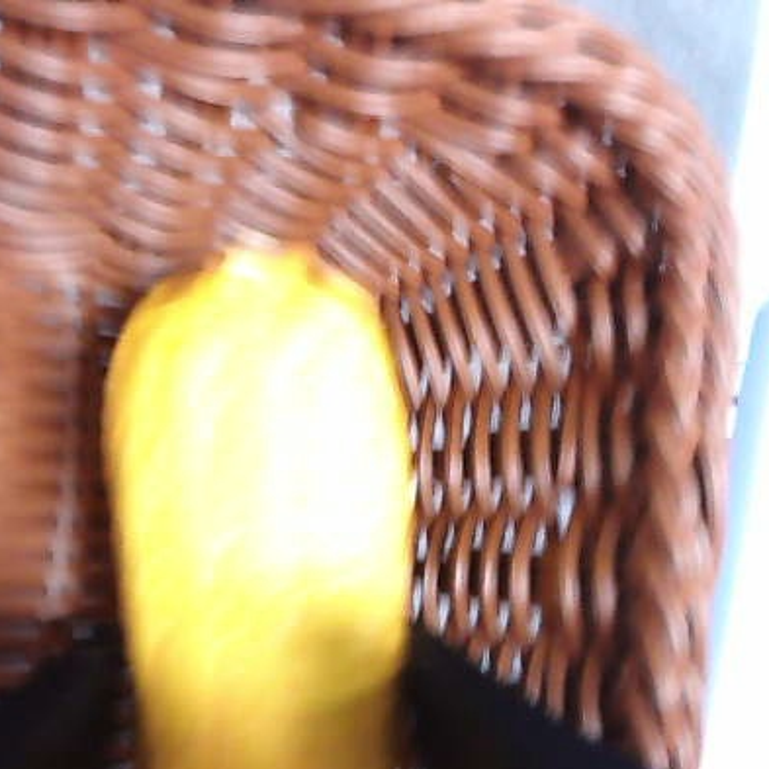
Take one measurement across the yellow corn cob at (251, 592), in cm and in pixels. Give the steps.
Actual size ≈ 3.8 cm
Opposite edges: (120, 592), (407, 592)
Apparent size = 407 - 120 = 287 px
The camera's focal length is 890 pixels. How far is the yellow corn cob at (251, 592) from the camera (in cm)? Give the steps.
Distance = focal length * actual size / apparent size = 890 * 3.8 / 287 = 11.8 cm
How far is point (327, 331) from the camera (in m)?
0.12
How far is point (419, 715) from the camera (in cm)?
11.7
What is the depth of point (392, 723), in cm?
11.6
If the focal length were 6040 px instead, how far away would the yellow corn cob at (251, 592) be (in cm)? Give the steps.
Distance = focal length * actual size / apparent size = 6040 * 3.8 / 287 = 80.0 cm
